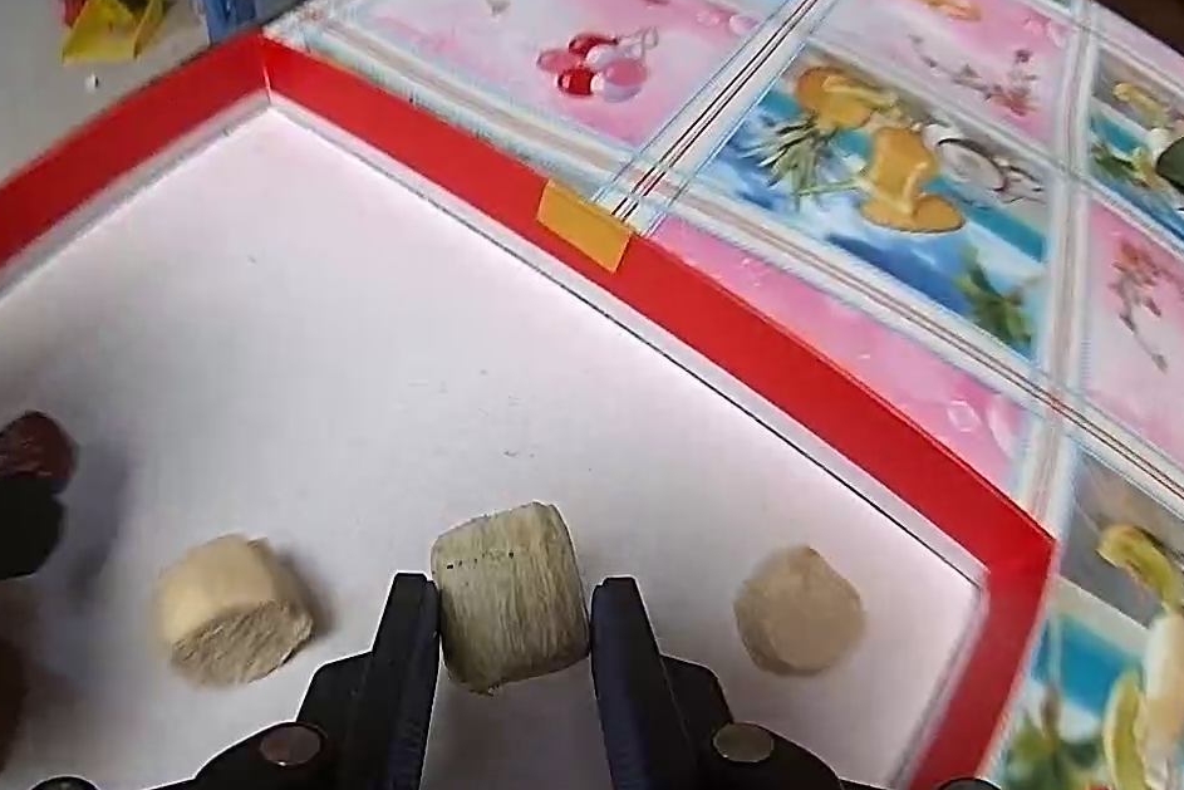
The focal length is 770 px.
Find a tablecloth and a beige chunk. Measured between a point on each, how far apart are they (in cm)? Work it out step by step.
Tablecloth: at (928, 87), depth ≈ 28.5 cm
Beige chunk: at (511, 598), depth ≈ 12.4 cm
Gap in the image plane ≈ 25.1 cm
Depth gap = 28.5 - 12.4 = 16.1 cm
Total distance = √(gap in the image plane² + depth gap²) = √(25.1² + 16.1²) = 29.8 cm
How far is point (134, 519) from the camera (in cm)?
15.3
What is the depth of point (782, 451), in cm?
17.1
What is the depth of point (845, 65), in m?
0.285
